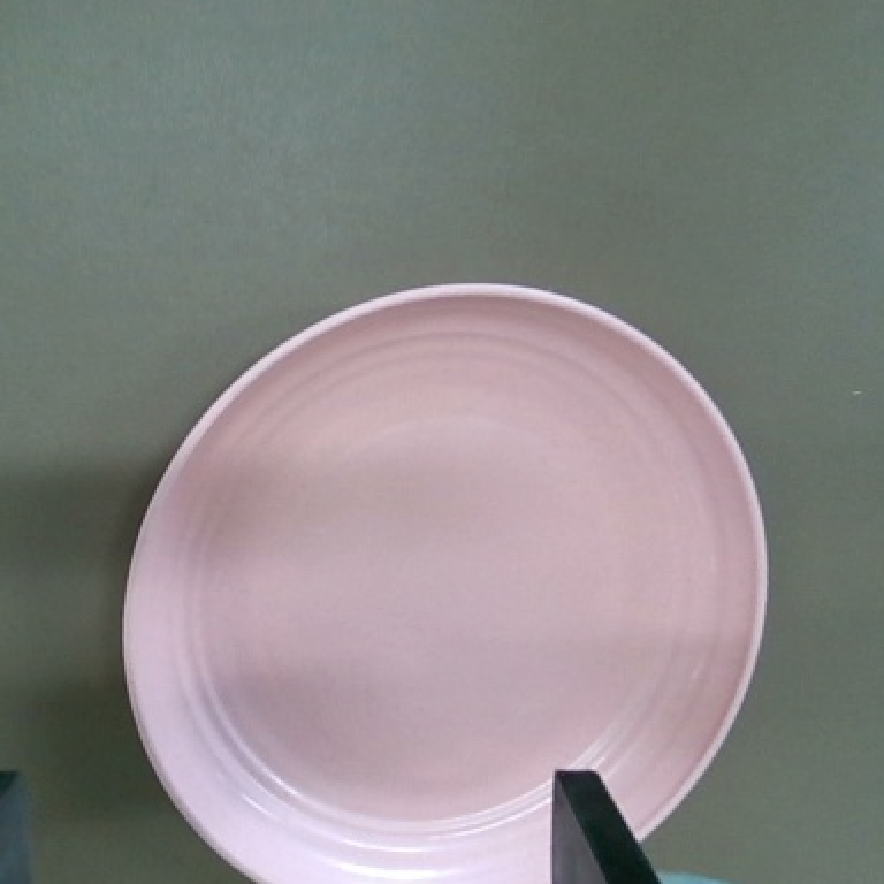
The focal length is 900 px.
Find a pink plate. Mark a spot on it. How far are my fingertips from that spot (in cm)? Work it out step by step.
Where the fingertips would meet: pixel (291, 791), depth ≈ 16.4 cm
Pink plate: pixel (450, 560), depth ≈ 28.4 cm
Ahead = object depth - fingertip depth = 28.4 - 16.4 = 12.0 cm
Right of the fingertips ≈ 4.3 cm
Down from the fingertips ≈ -2.9 cm
Distance = √(ahead² + right² + down²) = √(12.0² + 4.3² + (-2.9)²) = 13.1 cm
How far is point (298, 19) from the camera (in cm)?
24.9
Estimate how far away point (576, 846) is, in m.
0.132
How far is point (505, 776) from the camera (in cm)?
29.9
